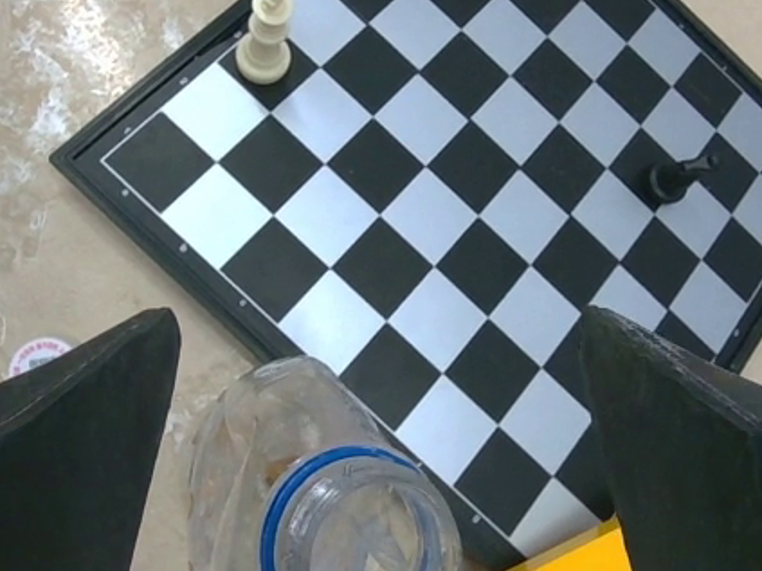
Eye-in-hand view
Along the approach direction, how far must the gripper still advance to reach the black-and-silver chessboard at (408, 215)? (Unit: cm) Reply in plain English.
About 14.5 centimeters, forward only.
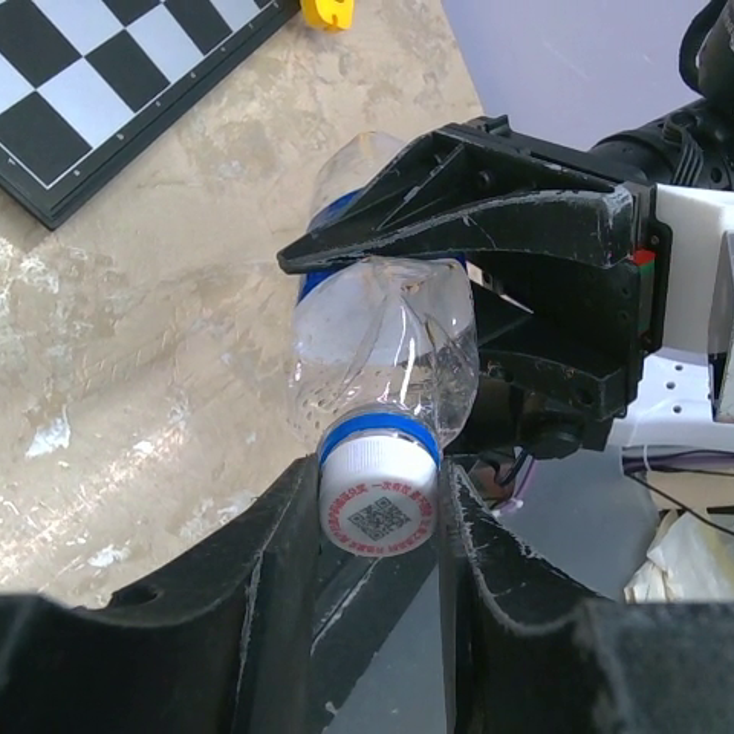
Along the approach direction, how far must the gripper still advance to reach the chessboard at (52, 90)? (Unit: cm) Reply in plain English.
About 22.7 centimeters, forward only.
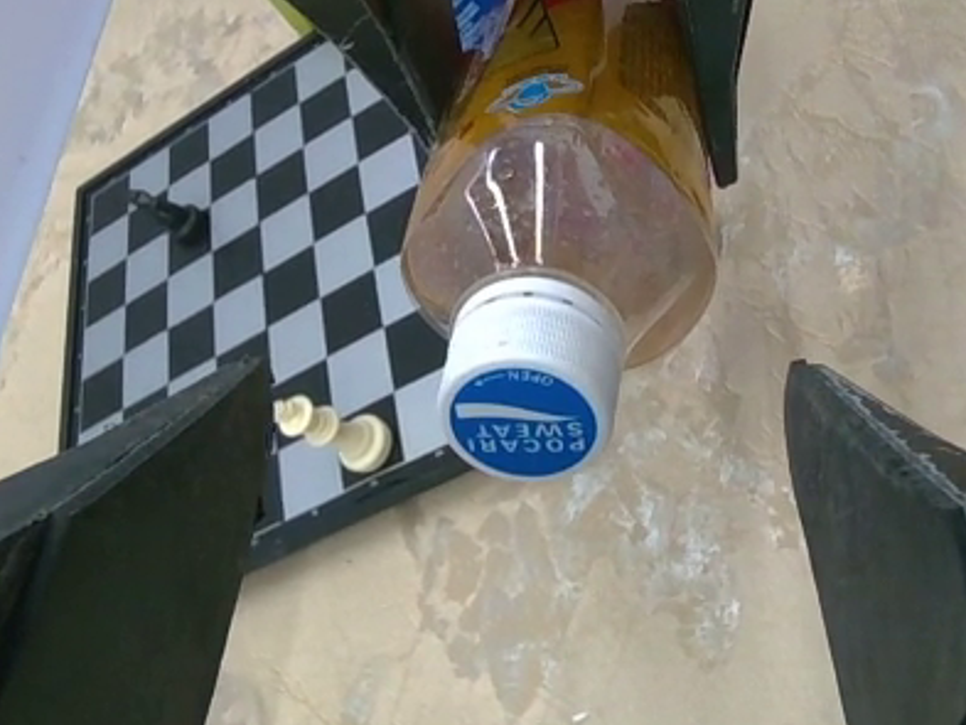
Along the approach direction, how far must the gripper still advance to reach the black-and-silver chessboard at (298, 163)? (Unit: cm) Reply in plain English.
About 31.6 centimeters, forward only.
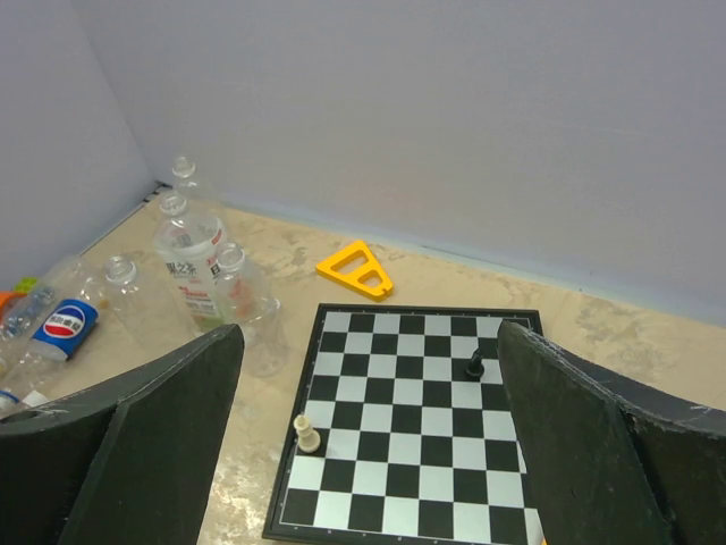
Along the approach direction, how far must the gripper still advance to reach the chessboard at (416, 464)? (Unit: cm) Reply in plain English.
About 7.4 centimeters, forward only.
